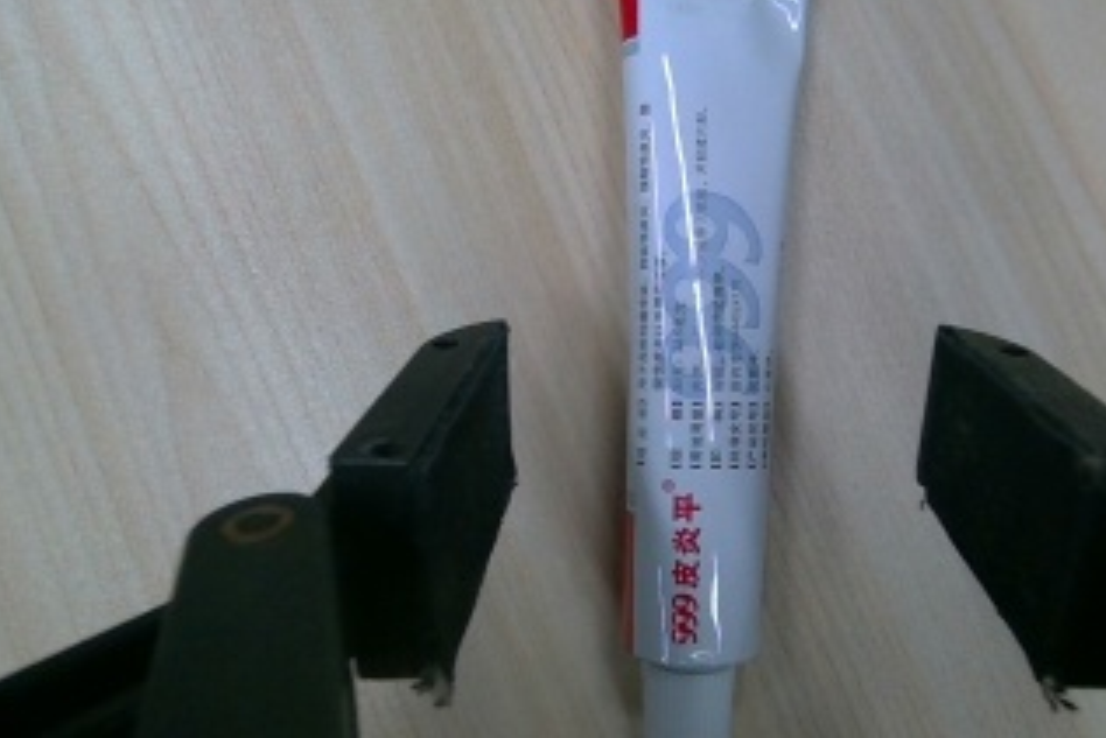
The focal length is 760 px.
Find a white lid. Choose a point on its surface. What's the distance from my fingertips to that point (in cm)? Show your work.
Where the fingertips would meet: pixel (703, 362), depth ≈ 11.2 cm
White lid: pixel (687, 697), depth ≈ 11.5 cm
Ahead = object depth - fingertip depth = 11.5 - 11.2 = 0.3 cm
Right of the fingertips ≈ -0.2 cm
Down from the fingertips ≈ 5.1 cm
Straight-line distance = sqrt(ahead^2 + right^2 + down^2) = sqrt(0.3^2 + (-0.2)^2 + 5.1^2) = 5.1 cm
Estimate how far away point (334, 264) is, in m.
0.13
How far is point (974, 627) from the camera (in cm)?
13.6
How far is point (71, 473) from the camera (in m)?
0.12
